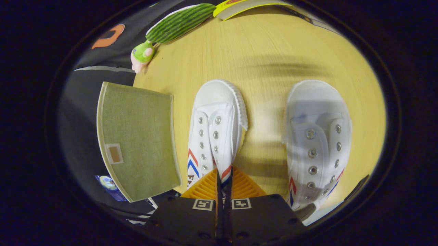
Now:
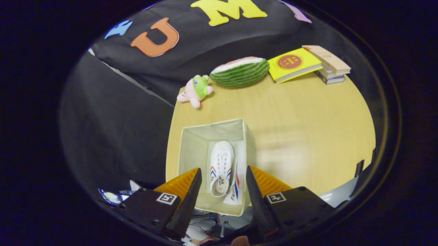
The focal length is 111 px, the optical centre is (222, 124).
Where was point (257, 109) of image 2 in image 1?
[185, 55]
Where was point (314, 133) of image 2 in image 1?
[282, 81]
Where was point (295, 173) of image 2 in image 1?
hidden
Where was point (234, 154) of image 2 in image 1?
hidden
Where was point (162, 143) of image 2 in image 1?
hidden
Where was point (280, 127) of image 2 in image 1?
[205, 72]
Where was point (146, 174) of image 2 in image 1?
hidden
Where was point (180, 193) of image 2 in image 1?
on the gripper
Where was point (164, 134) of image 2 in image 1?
hidden
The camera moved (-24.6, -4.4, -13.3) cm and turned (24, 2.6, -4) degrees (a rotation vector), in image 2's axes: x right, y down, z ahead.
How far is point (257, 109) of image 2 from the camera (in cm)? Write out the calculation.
Match in image 1: (185, 55)
Lens distortion: too large to triangulate
Estimated depth ≈ 43.1 cm
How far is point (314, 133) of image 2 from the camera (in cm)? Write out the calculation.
Match in image 1: (282, 81)
Lens distortion: too large to triangulate
Estimated depth ≈ 28.7 cm
